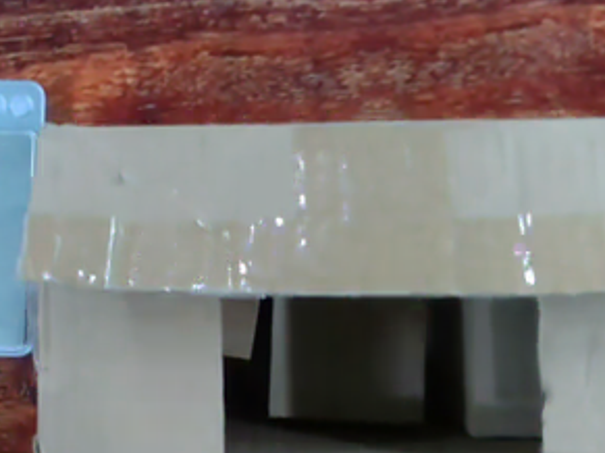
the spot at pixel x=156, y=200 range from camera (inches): 11.3
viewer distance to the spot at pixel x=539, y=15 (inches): 17.8
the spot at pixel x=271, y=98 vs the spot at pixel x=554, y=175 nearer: spot at pixel x=554, y=175
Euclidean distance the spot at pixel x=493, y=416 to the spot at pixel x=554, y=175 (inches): 4.4
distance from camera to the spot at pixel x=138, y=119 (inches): 17.2
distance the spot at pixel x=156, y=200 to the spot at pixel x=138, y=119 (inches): 6.2
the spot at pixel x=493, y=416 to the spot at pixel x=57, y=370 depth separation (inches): 2.6
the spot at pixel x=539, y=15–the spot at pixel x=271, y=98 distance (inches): 4.9
